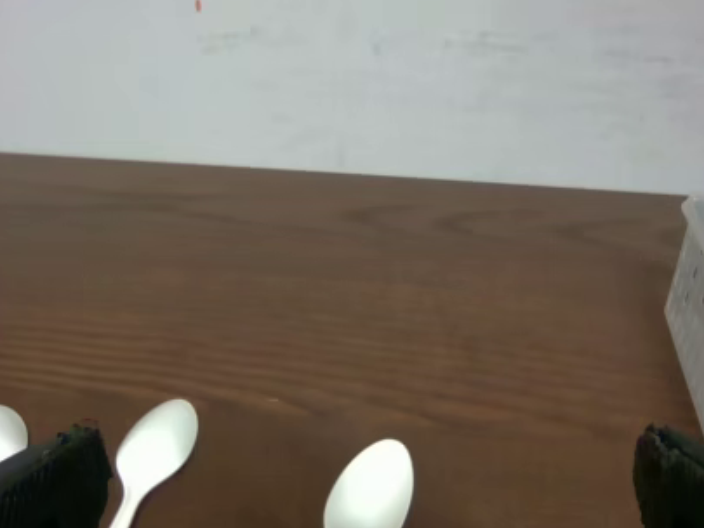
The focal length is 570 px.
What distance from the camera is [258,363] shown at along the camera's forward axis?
360mm

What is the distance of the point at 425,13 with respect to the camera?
0.51 metres

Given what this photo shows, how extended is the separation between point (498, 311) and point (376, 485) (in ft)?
0.61

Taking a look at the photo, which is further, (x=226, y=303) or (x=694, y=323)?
(x=226, y=303)

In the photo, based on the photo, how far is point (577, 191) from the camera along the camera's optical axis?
60.0 cm

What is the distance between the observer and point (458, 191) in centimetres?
59.1

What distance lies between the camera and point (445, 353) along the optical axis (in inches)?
14.69

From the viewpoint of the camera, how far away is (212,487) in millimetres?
283

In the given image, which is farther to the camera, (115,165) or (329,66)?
(115,165)

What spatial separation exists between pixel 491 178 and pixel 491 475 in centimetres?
37.2

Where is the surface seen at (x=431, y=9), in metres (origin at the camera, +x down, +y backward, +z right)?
(-0.232, -0.509, 0.073)

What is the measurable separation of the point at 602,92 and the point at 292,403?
425 mm

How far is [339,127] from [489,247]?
20.3 centimetres

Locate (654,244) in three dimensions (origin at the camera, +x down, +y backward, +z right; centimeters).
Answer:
(-1.8, -50.9, 27.8)

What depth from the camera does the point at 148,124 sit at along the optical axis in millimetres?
605

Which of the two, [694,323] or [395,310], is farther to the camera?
[395,310]

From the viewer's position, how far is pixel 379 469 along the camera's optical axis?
0.28 meters

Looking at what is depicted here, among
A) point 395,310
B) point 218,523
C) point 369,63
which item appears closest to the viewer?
point 218,523

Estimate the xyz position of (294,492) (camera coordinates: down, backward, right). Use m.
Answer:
(0.114, -0.282, -0.028)

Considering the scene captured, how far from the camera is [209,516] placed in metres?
0.27

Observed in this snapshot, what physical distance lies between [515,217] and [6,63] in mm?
544

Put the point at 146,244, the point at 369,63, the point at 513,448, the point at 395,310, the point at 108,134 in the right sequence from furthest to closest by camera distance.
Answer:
the point at 108,134, the point at 369,63, the point at 146,244, the point at 395,310, the point at 513,448

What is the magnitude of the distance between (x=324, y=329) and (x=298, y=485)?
0.13 meters
